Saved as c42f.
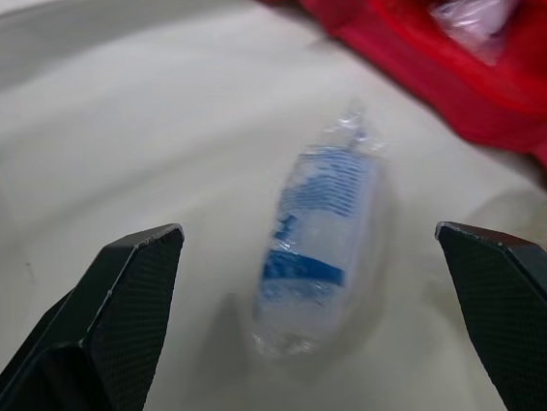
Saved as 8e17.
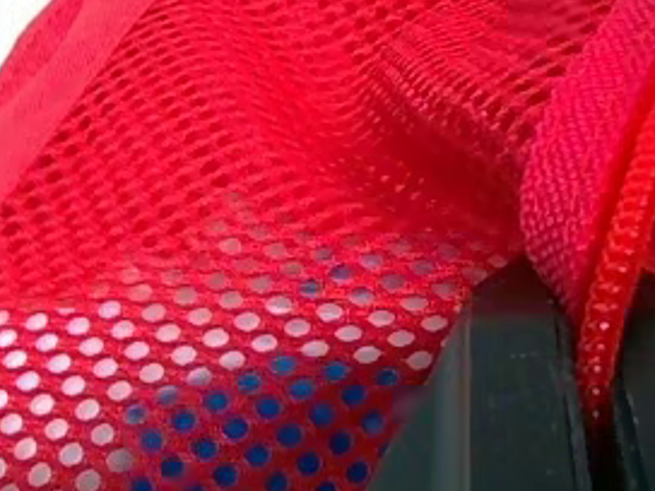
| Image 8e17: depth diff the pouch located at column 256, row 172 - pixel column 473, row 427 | 0.06 metres |
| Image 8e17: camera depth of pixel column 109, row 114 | 0.14 metres |
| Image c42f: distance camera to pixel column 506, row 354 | 0.07 metres |
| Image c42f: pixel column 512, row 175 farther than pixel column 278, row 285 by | 0.07 metres |
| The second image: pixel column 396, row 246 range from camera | 0.11 metres |
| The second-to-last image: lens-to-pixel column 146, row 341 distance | 0.07 metres |
